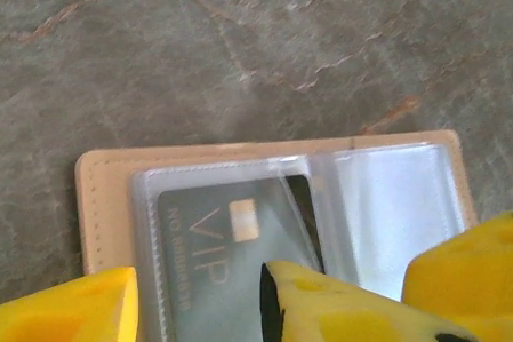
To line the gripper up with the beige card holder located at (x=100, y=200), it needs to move 1.0 in to the left.
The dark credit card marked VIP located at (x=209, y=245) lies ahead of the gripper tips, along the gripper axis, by 1.2 in.
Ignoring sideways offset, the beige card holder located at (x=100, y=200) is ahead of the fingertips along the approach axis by 1.1 in.
